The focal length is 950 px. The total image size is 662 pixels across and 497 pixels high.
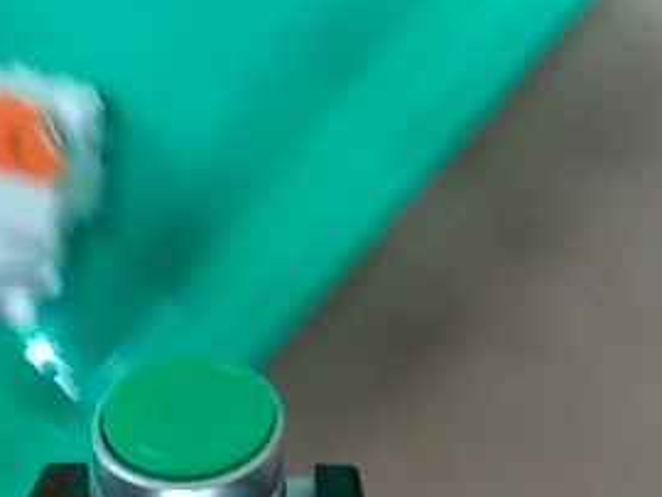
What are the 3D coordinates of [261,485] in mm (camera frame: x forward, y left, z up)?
(134, 10, -33)

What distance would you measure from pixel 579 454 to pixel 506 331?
38 mm

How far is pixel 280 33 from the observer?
0.229 meters

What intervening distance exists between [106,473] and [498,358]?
5.49 inches

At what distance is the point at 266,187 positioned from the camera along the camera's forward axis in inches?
9.57

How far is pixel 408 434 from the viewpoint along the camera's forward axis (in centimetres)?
26.5

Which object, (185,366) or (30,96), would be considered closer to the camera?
(185,366)

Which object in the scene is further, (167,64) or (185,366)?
(167,64)

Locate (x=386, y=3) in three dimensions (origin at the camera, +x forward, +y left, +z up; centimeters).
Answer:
(22.0, -1.3, 5.8)

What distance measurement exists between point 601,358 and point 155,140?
0.126 meters

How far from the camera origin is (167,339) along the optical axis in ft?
0.870

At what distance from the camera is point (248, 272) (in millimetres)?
248

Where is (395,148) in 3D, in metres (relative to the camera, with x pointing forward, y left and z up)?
(0.223, -0.015, 0.024)

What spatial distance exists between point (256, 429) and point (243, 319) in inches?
4.38

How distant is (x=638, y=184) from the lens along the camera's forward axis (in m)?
0.225

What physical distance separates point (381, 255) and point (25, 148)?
94 millimetres

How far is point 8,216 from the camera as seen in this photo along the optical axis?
240 millimetres

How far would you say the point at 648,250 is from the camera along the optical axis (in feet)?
0.758

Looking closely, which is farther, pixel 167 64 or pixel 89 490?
pixel 167 64

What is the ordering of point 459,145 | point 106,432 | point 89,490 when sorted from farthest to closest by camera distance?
point 459,145
point 89,490
point 106,432

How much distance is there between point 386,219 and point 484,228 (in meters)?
0.025

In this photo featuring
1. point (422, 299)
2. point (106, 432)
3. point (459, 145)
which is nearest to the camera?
point (106, 432)

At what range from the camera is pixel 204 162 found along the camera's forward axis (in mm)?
247
